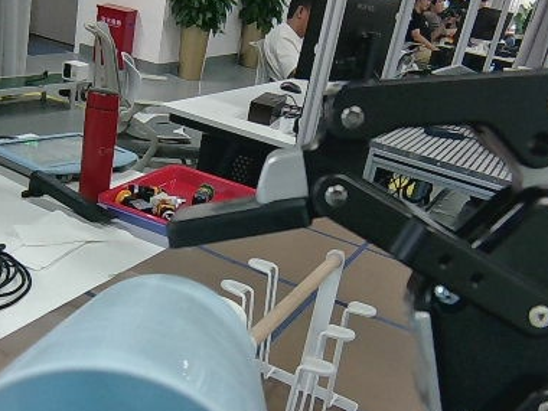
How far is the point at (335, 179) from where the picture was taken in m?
0.167 metres.

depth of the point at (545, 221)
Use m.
0.172 metres.

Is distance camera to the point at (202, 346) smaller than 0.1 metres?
No.

